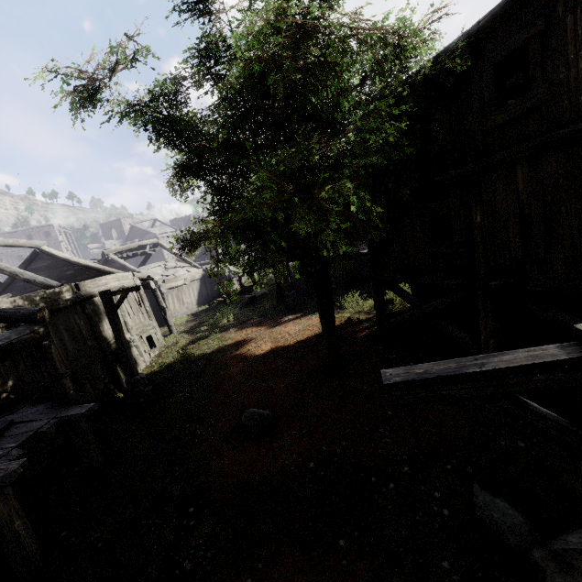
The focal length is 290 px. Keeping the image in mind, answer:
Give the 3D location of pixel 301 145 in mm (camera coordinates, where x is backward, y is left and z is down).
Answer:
(-4984, -190, -2479)

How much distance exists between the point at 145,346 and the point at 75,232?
58464 millimetres

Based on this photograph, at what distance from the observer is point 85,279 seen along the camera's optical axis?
55.2 feet

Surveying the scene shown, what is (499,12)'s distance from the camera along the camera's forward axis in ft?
19.3

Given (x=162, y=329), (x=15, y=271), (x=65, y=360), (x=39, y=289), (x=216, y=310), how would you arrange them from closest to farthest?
(x=65, y=360), (x=15, y=271), (x=39, y=289), (x=162, y=329), (x=216, y=310)

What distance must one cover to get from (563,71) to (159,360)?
58.6 feet

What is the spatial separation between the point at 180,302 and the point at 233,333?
8.29m

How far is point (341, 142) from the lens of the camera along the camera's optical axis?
206 inches

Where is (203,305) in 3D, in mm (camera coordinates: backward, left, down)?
(-25956, 7768, 1294)

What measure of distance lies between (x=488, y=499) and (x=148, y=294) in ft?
75.9

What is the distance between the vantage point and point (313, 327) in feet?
51.8

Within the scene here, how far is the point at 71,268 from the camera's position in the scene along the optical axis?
16.8 m

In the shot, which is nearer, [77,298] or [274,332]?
[77,298]

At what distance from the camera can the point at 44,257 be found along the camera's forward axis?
54.8 feet

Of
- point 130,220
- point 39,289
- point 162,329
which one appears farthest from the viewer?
point 130,220

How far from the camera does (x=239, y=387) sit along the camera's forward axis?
11596 mm

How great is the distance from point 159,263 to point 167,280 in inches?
105

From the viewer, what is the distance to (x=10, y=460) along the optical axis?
5.87 m

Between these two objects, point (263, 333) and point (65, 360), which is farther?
point (263, 333)

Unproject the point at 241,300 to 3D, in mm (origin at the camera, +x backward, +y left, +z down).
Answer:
(-25166, 4232, 784)

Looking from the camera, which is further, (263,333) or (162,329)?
(162,329)

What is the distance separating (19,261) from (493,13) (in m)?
60.3

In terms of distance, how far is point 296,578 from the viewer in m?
5.07
